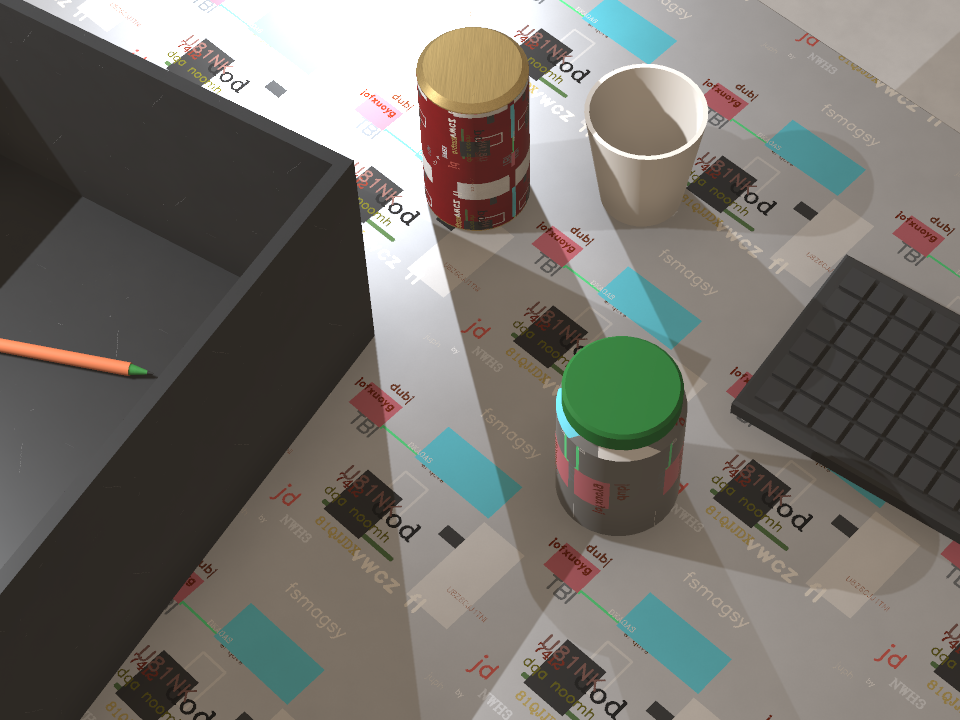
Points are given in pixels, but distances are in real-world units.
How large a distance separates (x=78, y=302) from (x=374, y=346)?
184mm

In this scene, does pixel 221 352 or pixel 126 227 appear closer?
pixel 221 352

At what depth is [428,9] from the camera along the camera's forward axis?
144.2 cm

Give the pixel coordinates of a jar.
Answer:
(620, 435)

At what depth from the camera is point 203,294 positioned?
4.319 ft

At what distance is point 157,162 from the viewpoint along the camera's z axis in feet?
4.159

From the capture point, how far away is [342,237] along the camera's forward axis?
1.191 m

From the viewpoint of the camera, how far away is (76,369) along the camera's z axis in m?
1.289

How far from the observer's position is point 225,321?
1.106m

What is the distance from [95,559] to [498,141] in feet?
1.158

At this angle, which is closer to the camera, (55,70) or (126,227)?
(55,70)

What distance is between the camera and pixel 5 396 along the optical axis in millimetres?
1280

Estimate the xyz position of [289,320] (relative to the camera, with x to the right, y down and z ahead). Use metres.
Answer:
(-0.104, -0.022, 1.177)

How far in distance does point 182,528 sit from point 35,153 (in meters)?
0.305

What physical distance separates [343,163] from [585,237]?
229 mm

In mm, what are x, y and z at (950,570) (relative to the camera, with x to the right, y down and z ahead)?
(263, 118, 1205)

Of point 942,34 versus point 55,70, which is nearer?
point 55,70

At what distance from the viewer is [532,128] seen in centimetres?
138.4
